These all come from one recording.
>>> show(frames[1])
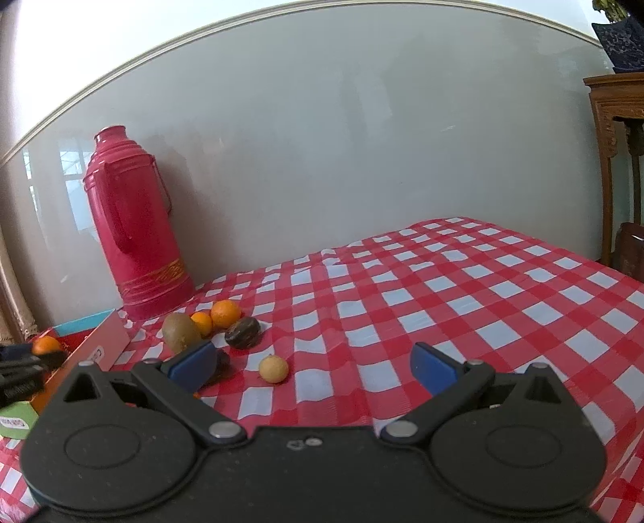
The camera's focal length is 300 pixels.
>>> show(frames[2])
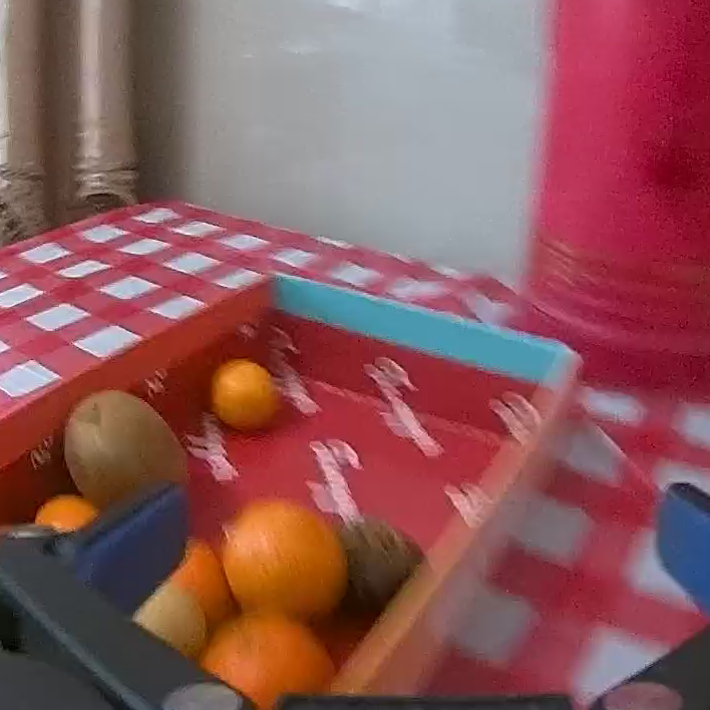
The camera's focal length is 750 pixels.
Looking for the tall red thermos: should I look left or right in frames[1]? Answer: left
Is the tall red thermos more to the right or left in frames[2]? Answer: right
